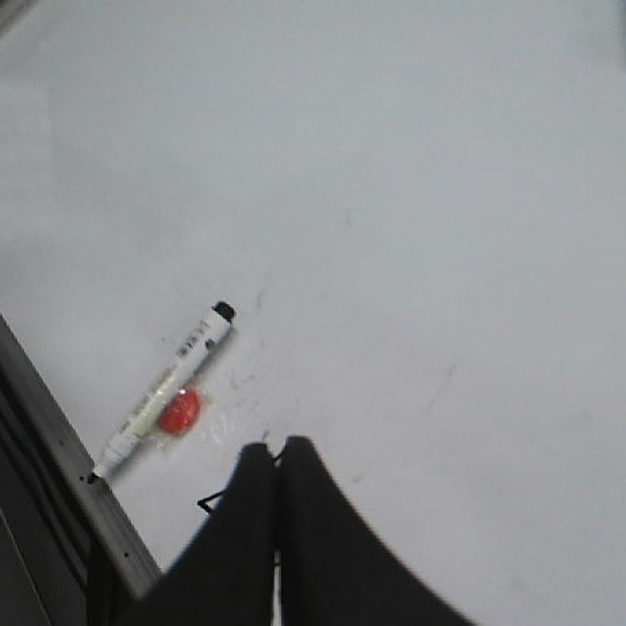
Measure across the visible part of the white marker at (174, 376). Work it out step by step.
Real size ≈ 13.6 cm
Edges: (89, 483), (229, 307)
Size in pixels = sqrt((229 - 89)^2 + (483 - 307)^2) = 225 px
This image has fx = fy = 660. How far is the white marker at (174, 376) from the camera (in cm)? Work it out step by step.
Distance = focal length * real size / size in pixels = 660 * 13.6 / 225 = 39.9 cm
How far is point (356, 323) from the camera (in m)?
0.367
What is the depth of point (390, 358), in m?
0.348
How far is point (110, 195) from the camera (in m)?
0.519
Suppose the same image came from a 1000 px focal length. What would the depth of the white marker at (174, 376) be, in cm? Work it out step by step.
Distance = focal length * real size / size in pixels = 1000 * 13.6 / 225 = 60.4 cm
